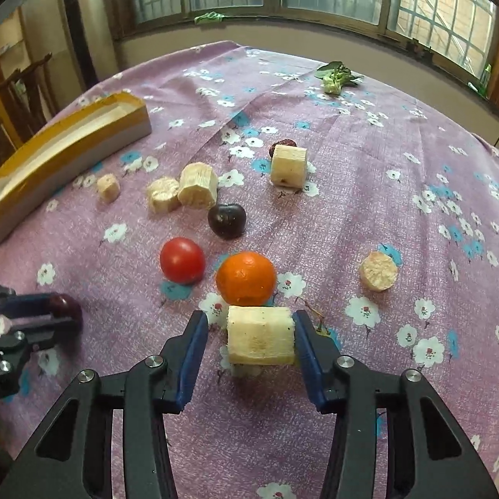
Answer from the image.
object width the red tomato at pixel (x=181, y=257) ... 31 millimetres
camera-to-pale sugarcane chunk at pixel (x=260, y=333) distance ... 112 millimetres
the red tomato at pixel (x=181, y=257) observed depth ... 143 millimetres
